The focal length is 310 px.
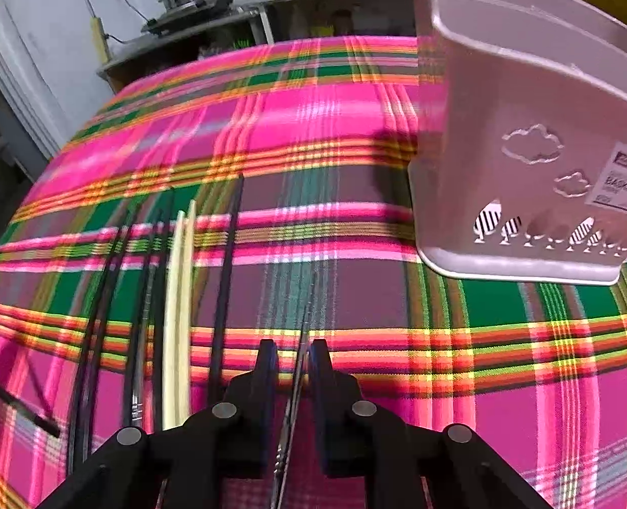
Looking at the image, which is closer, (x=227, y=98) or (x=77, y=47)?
(x=227, y=98)

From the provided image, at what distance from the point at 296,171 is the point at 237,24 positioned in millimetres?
1117

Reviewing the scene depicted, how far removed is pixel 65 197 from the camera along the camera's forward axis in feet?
0.837

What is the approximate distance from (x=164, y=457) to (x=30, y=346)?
7.96 inches

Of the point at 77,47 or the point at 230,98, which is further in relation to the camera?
the point at 77,47

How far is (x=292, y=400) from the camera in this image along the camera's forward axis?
0.400 feet

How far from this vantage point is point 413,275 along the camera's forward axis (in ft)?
0.487

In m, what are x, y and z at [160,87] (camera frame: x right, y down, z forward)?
(-0.236, -0.271, 0.399)

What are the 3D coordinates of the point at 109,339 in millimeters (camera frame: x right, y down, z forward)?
(-120, 49, 150)

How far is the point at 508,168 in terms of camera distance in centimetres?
9.5

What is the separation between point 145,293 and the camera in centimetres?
16.6

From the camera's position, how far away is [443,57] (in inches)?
3.30

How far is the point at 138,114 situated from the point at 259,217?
308mm

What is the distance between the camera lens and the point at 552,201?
0.101 m

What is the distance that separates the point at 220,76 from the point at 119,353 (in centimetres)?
37.5

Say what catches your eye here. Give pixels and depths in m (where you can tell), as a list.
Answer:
- basket [544,136]
- thin dark chopstick [287,439]: 0.112 m

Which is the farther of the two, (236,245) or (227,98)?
(227,98)

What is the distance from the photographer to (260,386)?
0.282 feet
